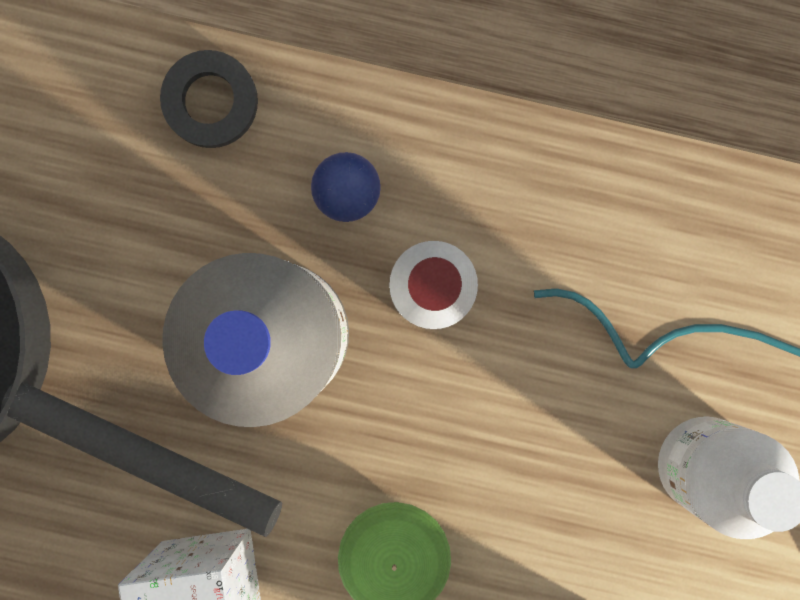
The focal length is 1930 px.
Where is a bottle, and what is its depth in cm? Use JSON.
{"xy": [433, 284], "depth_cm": 106.8}
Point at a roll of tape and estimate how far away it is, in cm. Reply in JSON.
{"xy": [180, 87], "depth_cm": 118.6}
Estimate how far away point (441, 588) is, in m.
1.161
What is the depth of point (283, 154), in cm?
120.5
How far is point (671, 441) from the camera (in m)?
1.178
